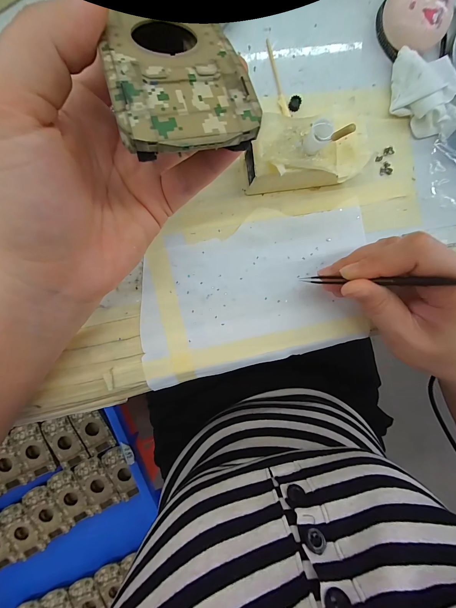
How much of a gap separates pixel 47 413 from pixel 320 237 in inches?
9.87

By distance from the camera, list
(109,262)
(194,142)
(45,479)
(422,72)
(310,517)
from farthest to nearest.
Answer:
1. (45,479)
2. (422,72)
3. (310,517)
4. (109,262)
5. (194,142)

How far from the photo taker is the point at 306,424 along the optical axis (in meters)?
0.276

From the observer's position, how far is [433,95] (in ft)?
0.608

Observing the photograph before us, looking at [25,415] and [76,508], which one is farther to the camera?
[76,508]

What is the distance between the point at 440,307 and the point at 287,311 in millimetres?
94

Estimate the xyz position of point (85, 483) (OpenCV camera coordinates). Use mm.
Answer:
(-261, 328, 466)

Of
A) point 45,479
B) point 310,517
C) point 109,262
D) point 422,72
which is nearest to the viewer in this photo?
point 109,262

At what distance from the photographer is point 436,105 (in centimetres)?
18.5

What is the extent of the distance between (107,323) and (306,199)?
17.9 centimetres

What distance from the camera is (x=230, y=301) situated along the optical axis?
199mm

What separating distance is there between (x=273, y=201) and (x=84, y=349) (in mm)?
178

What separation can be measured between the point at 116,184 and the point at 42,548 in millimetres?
661

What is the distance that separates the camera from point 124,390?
0.640 feet

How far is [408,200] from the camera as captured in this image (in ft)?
0.678

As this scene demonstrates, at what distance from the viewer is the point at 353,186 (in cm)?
20.3

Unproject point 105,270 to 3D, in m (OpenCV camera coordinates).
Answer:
(-0.061, -0.017, 0.126)

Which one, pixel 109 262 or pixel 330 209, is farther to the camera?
pixel 330 209

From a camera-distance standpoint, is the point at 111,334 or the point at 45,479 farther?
the point at 45,479

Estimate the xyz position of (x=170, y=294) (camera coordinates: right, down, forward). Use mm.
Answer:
(-44, -7, 193)

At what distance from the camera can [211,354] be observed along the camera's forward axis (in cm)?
20.0

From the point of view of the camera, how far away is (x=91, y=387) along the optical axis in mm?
186

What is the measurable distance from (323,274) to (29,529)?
0.667 m
